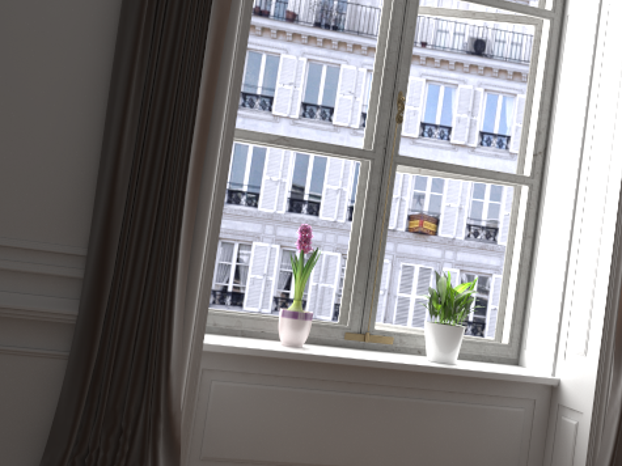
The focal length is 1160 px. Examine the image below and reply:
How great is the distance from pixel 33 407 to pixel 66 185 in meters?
0.71

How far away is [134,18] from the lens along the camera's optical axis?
3.76m

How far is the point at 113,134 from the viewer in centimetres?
376

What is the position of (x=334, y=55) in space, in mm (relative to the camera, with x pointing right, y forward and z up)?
(157, 7670, 1178)

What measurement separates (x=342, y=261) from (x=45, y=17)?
4.15 metres

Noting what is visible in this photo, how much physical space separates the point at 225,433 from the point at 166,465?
55 cm

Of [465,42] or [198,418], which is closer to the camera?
[198,418]

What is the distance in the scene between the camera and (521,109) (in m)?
7.80

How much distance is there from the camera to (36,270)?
380 centimetres

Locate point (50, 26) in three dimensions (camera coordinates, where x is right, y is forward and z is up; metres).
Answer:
(-0.83, 3.80, 0.66)

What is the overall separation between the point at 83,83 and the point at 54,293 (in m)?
0.68

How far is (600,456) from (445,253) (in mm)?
3652

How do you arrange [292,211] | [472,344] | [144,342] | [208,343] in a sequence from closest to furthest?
[144,342] → [208,343] → [472,344] → [292,211]

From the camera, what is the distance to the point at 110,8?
3842 millimetres

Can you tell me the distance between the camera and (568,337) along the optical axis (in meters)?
4.56

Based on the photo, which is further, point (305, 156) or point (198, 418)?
point (305, 156)

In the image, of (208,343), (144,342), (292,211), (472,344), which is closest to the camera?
(144,342)

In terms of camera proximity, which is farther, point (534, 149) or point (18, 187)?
point (534, 149)

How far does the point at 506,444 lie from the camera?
4.59 meters

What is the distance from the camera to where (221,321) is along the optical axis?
4.62 m

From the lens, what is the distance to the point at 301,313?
4.48 metres

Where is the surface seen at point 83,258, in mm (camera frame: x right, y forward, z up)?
(-727, 3847, -79)

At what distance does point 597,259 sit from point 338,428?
3.88 feet
